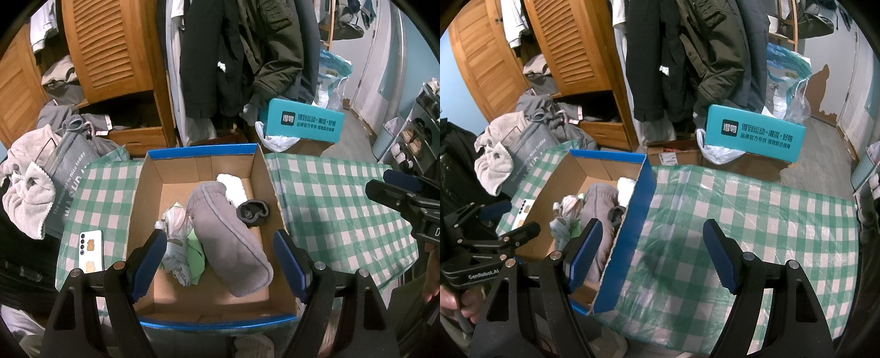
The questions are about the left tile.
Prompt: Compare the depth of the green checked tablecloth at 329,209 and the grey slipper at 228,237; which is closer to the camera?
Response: grey slipper

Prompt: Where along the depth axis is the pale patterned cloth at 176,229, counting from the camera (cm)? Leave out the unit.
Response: 27

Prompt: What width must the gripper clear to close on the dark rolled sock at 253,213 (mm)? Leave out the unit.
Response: 50

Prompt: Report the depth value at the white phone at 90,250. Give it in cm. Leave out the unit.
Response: 29

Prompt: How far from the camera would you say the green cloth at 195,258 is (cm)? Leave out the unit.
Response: 28

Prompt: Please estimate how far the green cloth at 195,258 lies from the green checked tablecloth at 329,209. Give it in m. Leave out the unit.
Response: 0.34

